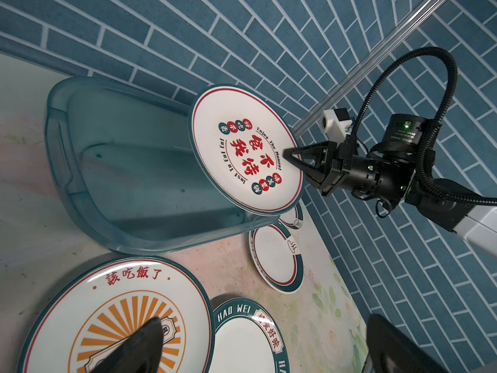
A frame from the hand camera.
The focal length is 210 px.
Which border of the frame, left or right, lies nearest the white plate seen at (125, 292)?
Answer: Left.
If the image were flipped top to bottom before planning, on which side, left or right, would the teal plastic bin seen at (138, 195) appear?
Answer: Left.
